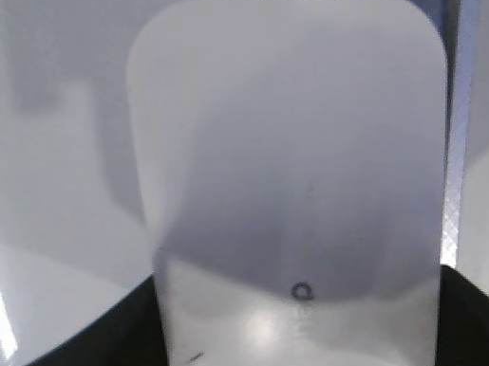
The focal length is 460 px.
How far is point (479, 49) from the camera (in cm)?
12.9
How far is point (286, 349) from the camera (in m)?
0.10
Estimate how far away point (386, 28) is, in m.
0.08
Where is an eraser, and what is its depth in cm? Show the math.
Position in the image: (285, 156)
Opposite edges: (145, 216), (441, 216)
Size in pixels = 441 - 145 = 296 px
Real size ≈ 5.9 cm
Depth = focal length * real size / size in pixels = 460 * 5.9 / 296 = 9.2 cm
